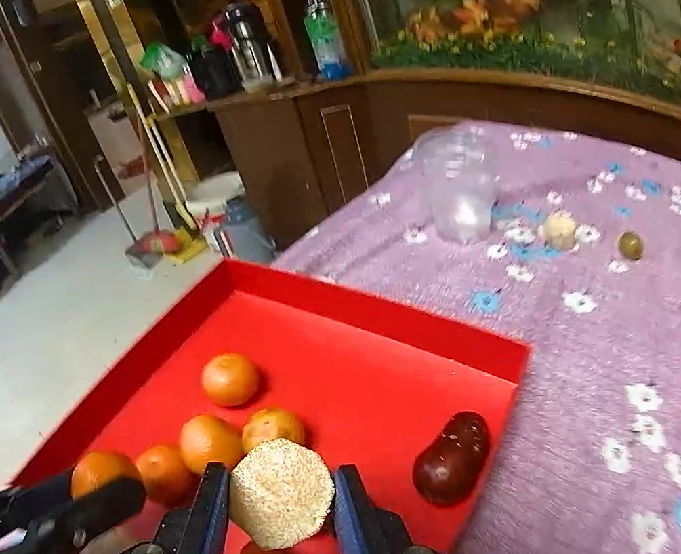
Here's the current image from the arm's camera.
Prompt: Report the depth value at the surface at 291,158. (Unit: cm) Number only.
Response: 151.7

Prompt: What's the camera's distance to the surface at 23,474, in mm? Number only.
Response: 181

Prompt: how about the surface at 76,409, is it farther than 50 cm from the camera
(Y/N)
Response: N

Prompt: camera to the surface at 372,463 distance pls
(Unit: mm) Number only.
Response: 204

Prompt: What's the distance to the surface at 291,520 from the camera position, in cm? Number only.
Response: 9.9

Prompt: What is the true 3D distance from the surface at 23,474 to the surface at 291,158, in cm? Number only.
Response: 145.0

